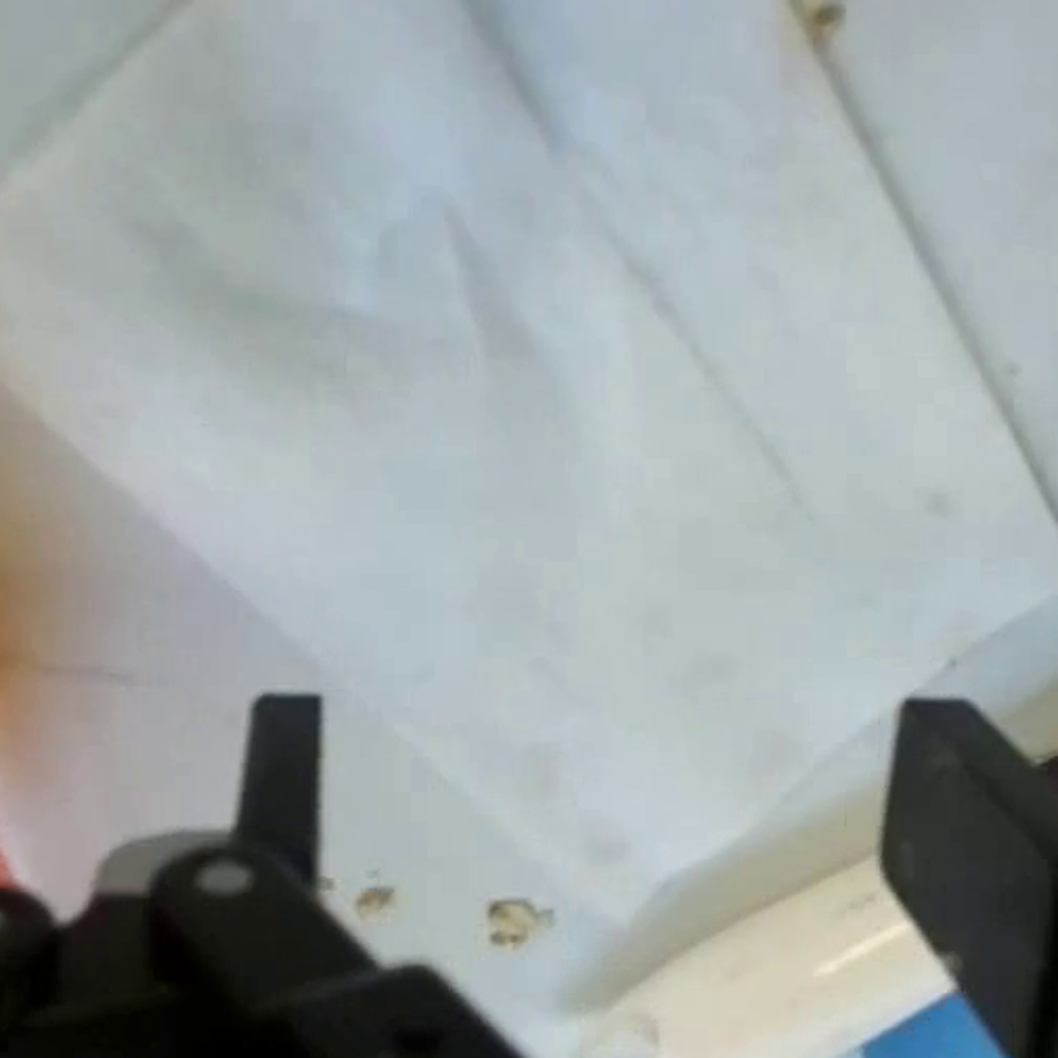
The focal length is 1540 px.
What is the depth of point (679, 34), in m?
0.176
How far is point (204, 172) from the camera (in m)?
0.168
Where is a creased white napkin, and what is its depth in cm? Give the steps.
Position in the image: (445, 279)
Edge pixels: (270, 619), (835, 101)
Size in the image = √((835 − 270)² + (619 − 101)²) = 767 px
Physical size ≈ 9.6 cm
Distance = focal length × physical size / size in the image = 1540 × 9.6 / 767 = 19.3 cm
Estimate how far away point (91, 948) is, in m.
0.121
